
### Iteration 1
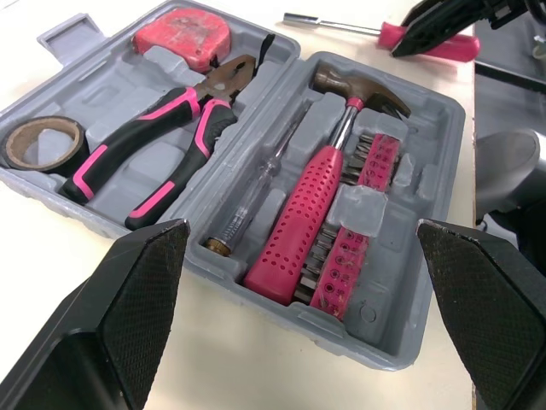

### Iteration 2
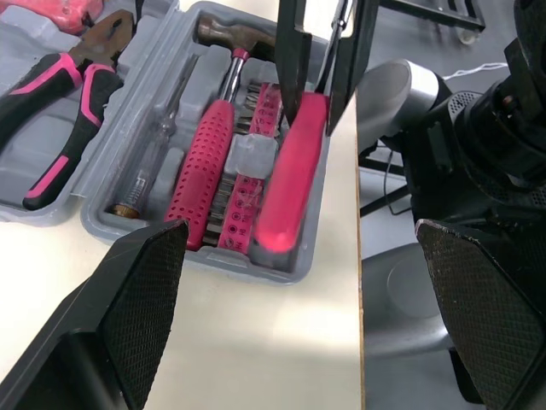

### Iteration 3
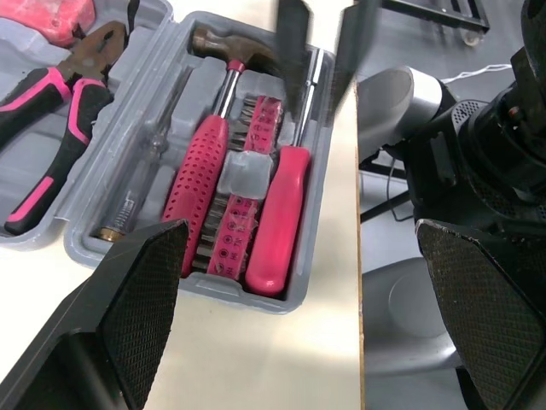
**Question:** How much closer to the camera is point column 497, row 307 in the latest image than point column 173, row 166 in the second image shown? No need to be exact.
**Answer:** 0.13 metres

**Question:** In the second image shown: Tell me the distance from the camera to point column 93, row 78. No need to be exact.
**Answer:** approx. 0.20 metres

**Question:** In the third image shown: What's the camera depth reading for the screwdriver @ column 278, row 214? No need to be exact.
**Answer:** approx. 0.18 metres

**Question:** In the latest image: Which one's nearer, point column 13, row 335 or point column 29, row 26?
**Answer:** point column 13, row 335

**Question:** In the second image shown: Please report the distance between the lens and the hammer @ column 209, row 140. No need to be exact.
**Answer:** approx. 0.20 metres

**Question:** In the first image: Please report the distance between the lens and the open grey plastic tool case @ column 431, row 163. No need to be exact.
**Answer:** approx. 0.22 metres

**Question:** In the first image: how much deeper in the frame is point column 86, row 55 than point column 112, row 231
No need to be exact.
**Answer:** approx. 0.06 metres

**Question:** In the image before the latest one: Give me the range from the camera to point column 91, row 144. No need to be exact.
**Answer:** approx. 0.18 metres

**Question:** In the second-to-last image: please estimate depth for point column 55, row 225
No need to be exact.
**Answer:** approx. 0.17 metres

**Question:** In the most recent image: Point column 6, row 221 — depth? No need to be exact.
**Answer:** approx. 0.16 metres

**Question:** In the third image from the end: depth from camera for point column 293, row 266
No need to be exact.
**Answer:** approx. 0.16 metres

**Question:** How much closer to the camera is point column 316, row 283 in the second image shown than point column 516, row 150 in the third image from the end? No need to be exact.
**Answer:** 0.14 metres

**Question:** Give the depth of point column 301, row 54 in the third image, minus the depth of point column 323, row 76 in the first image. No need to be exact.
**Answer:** -0.10 metres

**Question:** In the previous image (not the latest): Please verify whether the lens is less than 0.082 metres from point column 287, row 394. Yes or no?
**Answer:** no

